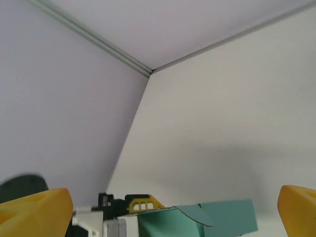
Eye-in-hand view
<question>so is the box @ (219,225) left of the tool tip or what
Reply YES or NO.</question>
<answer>NO</answer>
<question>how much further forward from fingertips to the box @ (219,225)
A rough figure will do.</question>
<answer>Around 4 in forward.</answer>
